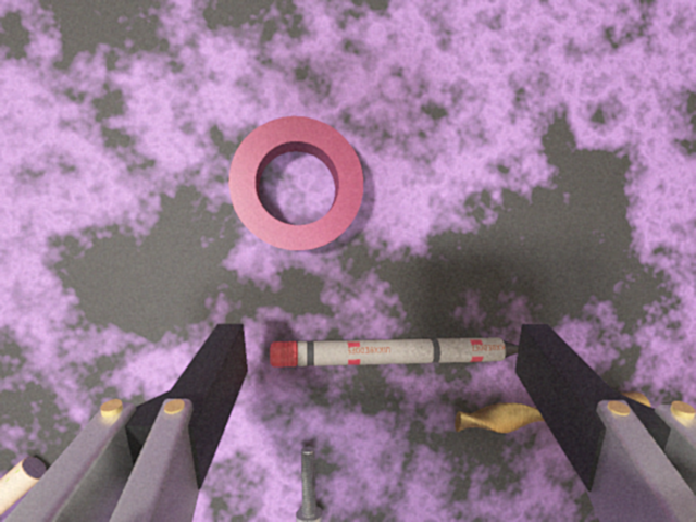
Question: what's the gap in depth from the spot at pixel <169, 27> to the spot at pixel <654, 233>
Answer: It's 30 mm deeper.

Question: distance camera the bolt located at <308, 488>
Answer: Depth: 181 mm.

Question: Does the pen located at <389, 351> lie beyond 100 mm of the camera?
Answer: yep

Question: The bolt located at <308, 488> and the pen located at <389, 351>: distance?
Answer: It comes to 66 mm.

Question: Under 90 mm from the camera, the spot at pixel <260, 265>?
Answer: nope

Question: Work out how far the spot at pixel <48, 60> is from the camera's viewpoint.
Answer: It's about 171 mm away.

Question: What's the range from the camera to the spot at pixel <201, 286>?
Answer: Somewhere near 181 mm.

